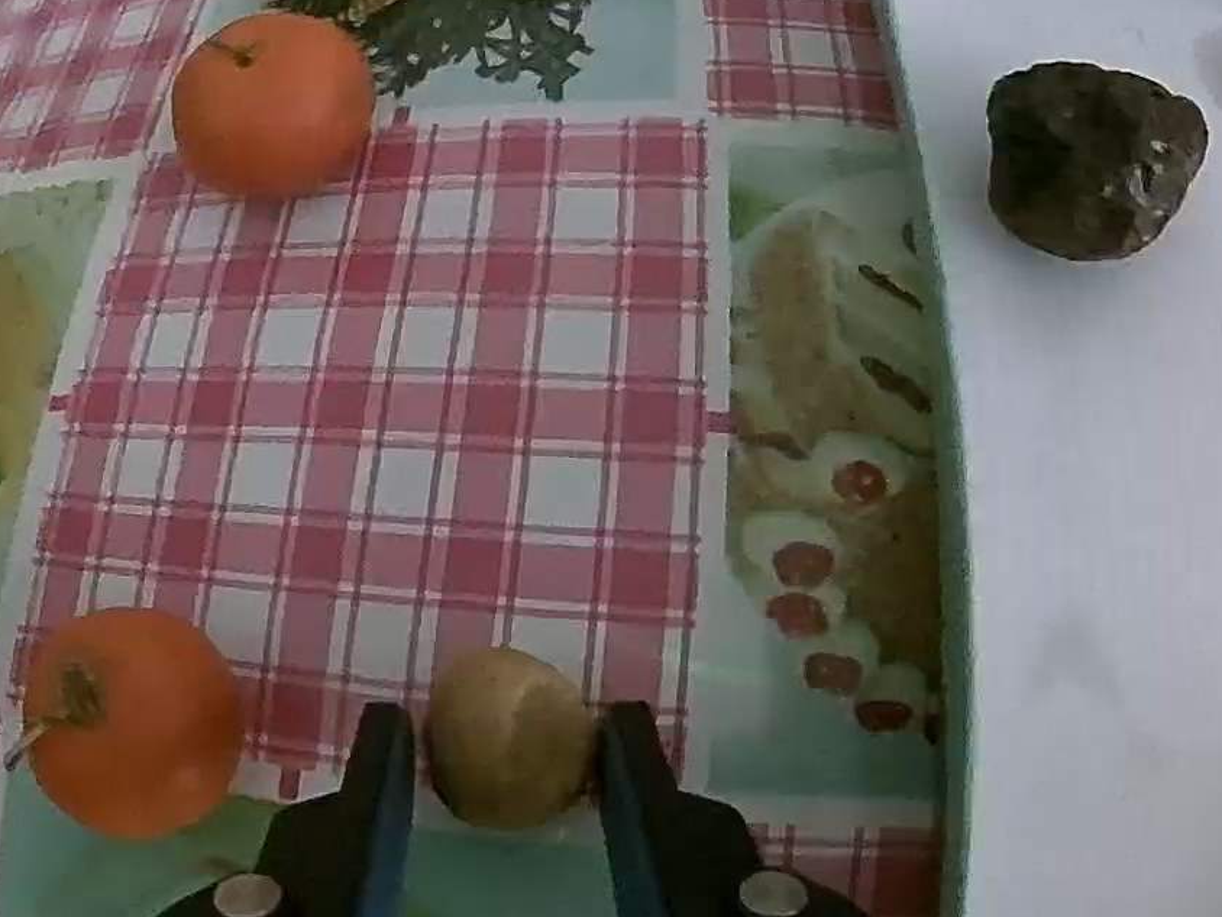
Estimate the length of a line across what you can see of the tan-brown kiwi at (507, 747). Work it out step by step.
True span ≈ 2.5 cm
Edges: (495, 830), (521, 652)
Apparent span = √((521 − 495)² + (830 − 652)²) = 180 px
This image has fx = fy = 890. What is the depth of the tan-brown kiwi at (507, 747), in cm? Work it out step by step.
Depth = focal length × true span / apparent span = 890 × 2.5 / 180 = 12.4 cm
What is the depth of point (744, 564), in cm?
13.4
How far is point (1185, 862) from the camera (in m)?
0.103
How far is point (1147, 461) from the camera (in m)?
0.121
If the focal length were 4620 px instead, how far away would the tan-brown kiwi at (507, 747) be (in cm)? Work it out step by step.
Depth = focal length × true span / apparent span = 4620 × 2.5 / 180 = 64.2 cm
